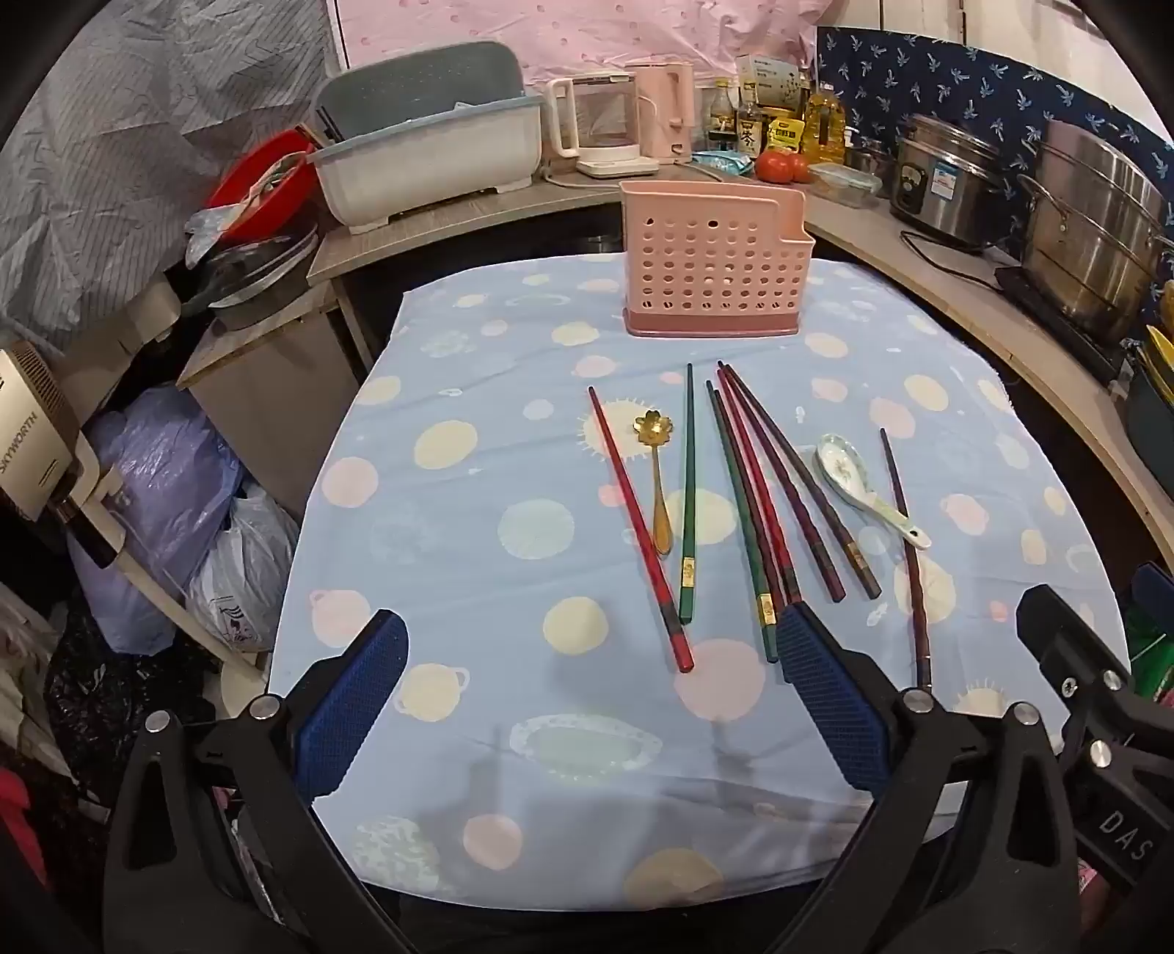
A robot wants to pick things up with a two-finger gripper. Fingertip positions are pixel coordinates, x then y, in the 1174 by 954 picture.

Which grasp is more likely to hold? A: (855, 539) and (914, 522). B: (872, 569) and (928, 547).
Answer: A

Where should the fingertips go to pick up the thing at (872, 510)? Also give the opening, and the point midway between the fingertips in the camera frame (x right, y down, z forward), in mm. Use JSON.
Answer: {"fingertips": [[848, 529], [904, 510]], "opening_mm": 55, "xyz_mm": [196, 29, 260]}

